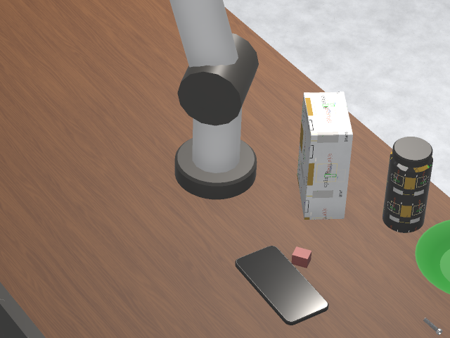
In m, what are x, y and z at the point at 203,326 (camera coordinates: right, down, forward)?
(-0.031, 0.227, 2.285)

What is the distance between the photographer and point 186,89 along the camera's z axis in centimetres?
238.1

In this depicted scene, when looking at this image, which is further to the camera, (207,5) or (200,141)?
(200,141)

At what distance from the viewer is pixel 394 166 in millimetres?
2376

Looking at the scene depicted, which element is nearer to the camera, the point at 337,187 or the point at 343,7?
the point at 337,187

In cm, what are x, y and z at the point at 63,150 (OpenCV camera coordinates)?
(-26.3, -3.0, 258.0)

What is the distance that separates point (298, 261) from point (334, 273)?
0.186 ft

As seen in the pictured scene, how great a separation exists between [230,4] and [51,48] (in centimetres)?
156.0

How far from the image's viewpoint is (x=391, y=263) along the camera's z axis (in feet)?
7.867

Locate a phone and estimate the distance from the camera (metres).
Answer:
(281,285), 2.343 metres

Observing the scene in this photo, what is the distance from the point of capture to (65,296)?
7.624ft

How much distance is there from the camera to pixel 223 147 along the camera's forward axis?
246.2 centimetres

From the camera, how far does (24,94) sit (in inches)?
105.89

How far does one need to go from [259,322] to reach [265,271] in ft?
0.327

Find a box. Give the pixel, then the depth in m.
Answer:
(324, 155), 2.385 m

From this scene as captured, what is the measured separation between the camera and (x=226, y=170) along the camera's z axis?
8.186 ft

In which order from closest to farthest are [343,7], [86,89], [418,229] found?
[418,229], [86,89], [343,7]

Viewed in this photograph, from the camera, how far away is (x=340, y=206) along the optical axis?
2454 mm

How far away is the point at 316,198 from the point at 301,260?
11.4 centimetres
